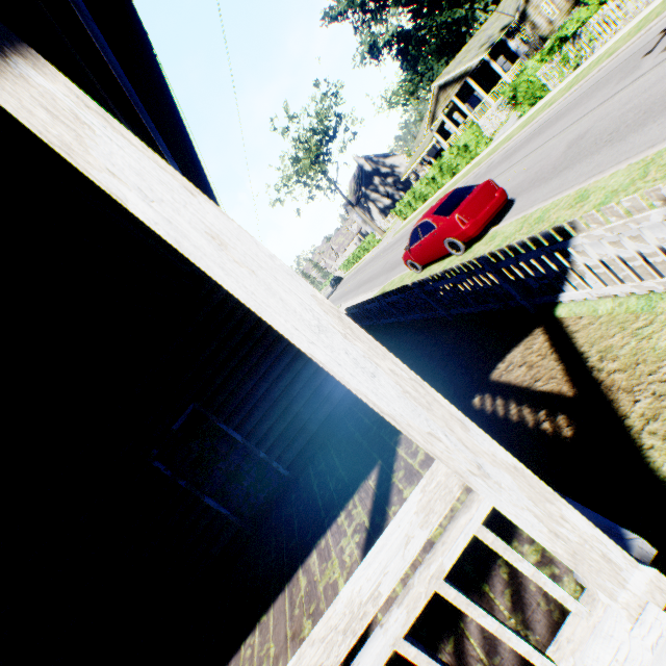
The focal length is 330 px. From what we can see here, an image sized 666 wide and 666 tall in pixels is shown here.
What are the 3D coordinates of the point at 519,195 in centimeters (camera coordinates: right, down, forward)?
(563, -415, 1003)

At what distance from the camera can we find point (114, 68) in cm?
174

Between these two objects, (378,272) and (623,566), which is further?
(378,272)

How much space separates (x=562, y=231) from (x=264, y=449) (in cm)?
548

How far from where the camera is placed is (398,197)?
5922 cm

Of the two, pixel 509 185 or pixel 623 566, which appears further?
pixel 509 185

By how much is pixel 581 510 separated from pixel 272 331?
197 inches

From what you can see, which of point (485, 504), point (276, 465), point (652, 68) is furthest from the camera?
point (652, 68)

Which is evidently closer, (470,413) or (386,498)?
(386,498)

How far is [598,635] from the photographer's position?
1.40 meters

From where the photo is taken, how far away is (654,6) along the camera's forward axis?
38.7 feet

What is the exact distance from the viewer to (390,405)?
1.20 m

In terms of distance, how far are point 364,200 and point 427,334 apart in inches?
2224

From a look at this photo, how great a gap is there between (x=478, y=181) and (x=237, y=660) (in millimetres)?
19579

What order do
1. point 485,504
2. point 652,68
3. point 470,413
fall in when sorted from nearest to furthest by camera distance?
point 485,504, point 470,413, point 652,68

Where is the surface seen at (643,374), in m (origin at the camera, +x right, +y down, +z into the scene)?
(2.97, 0.39, 3.18)

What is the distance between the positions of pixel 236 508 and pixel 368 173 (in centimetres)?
6163

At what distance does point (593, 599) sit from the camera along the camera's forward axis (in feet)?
4.75

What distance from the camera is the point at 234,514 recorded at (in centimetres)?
597

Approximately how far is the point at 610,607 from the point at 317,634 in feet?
4.02

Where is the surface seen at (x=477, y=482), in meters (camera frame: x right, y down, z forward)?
(0.54, 0.56, 1.25)

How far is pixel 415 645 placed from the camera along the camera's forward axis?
1.29m

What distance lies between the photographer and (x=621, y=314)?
3873 mm
